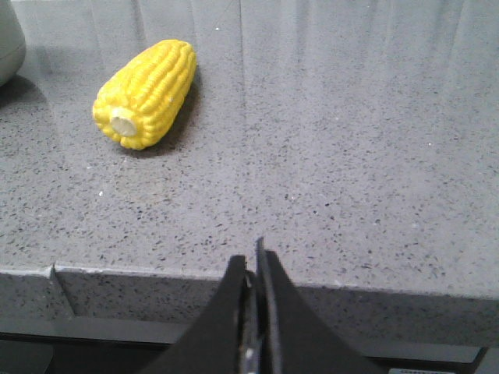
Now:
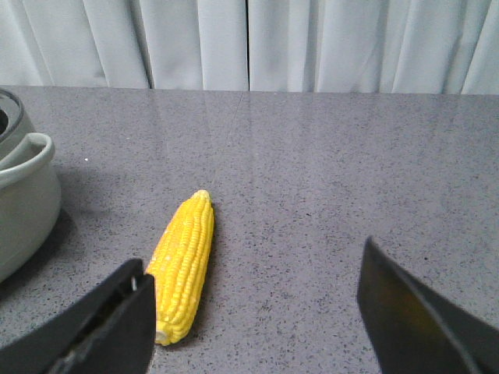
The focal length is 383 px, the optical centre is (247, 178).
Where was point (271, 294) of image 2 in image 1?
[261, 119]
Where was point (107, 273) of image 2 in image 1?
[74, 110]
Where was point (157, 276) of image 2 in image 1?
[124, 71]
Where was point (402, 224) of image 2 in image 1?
[408, 72]
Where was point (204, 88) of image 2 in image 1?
out of view
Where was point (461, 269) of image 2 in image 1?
[475, 98]
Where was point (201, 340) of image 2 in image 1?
[179, 150]
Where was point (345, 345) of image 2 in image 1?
[345, 150]
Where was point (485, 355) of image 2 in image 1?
on the gripper
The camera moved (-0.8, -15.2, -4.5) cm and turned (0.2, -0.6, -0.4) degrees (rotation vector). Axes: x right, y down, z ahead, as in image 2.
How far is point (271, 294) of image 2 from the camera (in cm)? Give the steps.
Match in image 1: (261, 119)
Lens distortion: small
Without the rotation = (261, 119) rotated by (-0.2, 0.6, 0.4) degrees = (265, 120)
Disparity in y = 120 - 294 = -174 px
Pixels from centre = 120 - 178 = -58 px
Depth = (focal length · move down - pixels from centre · move ahead) / disparity = (383 · (-15.2) - (-58) · (-4.5)) / (-174) = (-5821.6 - 261) / (-174) = -6082.6 / (-174) = 35.0 cm
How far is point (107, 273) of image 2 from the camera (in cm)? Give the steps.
Match in image 1: (74, 110)
Lens distortion: small
Without the rotation = (74, 110) rotated by (-0.2, 0.6, 0.4) degrees = (79, 111)
Disparity in y = 111 - 273 = -162 px
Pixels from centre = 111 - 178 = -67 px
Depth = (focal length · move down - pixels from centre · move ahead) / disparity = (383 · (-15.2) - (-67) · (-4.5)) / (-162) = (-5821.6 - 301.5) / (-162) = -6123.1 / (-162) = 37.8 cm
